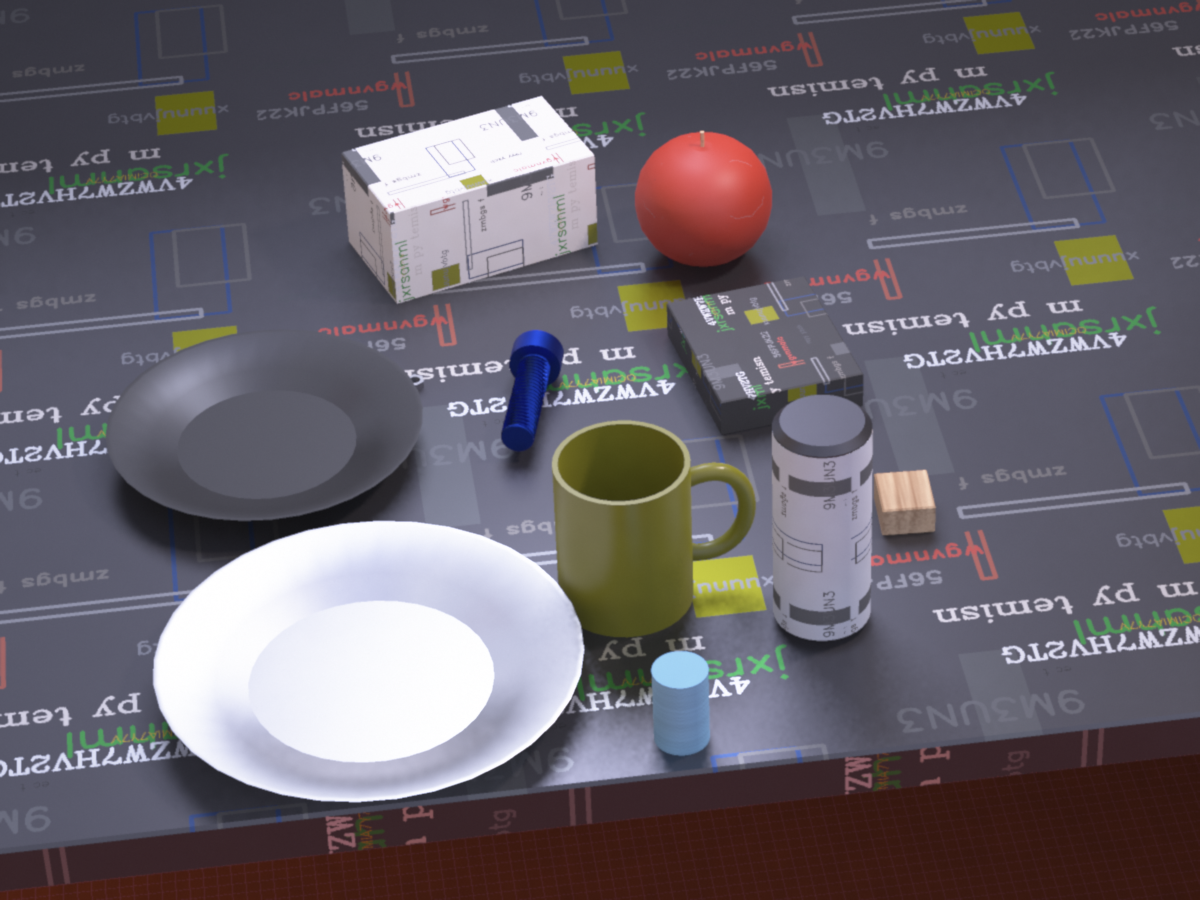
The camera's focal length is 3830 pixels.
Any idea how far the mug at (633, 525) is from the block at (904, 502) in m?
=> ~0.18 m
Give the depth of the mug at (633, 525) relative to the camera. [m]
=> ~2.04 m
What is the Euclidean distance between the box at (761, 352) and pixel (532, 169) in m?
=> ~0.20 m
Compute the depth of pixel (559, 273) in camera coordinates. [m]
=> ~2.36 m
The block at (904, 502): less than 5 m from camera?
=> yep
